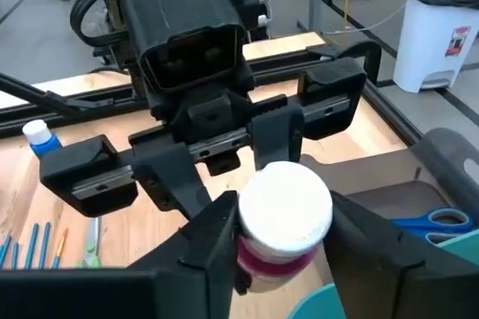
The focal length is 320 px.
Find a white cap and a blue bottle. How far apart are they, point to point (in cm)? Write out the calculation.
White cap: pixel (284, 196), depth ≈ 9.1 cm
Blue bottle: pixel (44, 142), depth ≈ 41.4 cm
Gap in the image plane ≈ 27.5 cm
Depth gap = 41.4 - 9.1 = 32.3 cm
Total distance = sqrt(gap in the image plane^2 + depth gap^2) = sqrt(27.5^2 + 32.3^2) = 42.4 cm
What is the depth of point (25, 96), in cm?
51.8
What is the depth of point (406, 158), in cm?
38.9
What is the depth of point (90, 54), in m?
2.62
